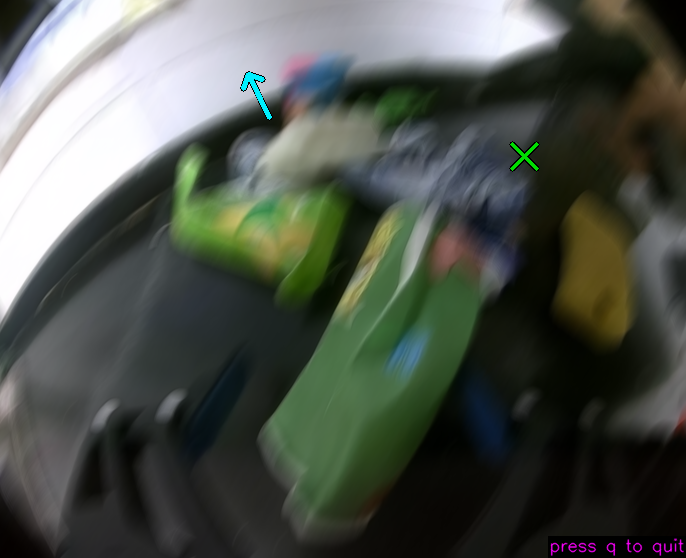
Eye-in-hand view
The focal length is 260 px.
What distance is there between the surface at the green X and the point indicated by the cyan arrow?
The vector from the surface at the green X to the point indicated by the cyan arrow has a length of 27.2 cm.
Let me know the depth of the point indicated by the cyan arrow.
From the lens, the point indicated by the cyan arrow is about 17.0 cm away.
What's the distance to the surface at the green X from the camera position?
The distance from the camera to the surface at the green X is 19.6 cm.
